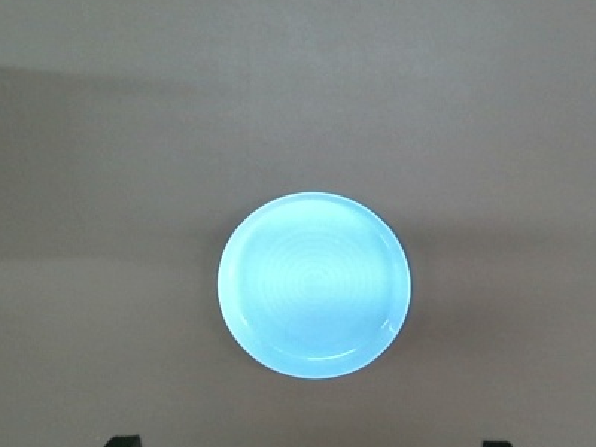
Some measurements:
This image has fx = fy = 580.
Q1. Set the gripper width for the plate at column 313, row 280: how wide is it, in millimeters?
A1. 187 millimeters

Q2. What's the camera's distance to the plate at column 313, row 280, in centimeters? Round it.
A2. 57 centimeters

